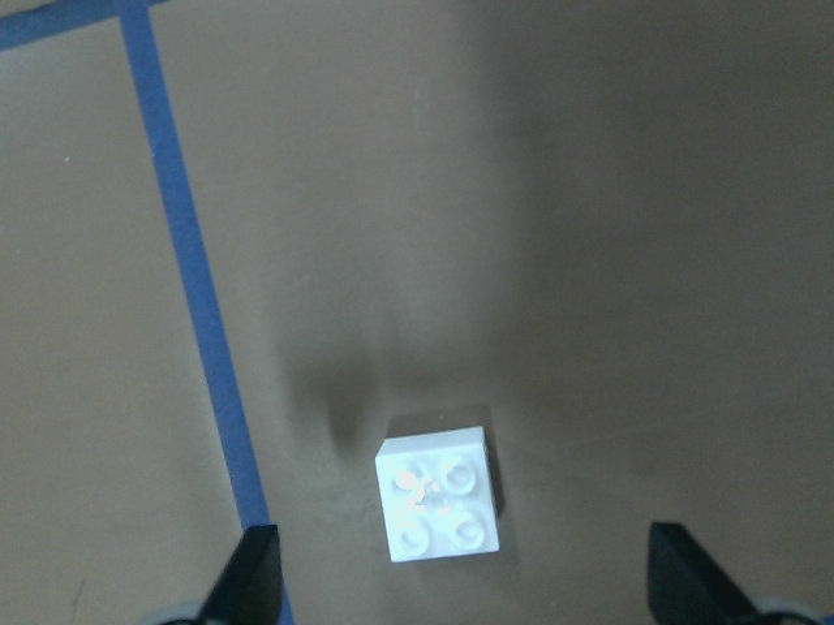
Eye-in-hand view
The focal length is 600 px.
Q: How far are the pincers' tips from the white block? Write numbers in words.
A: two centimetres
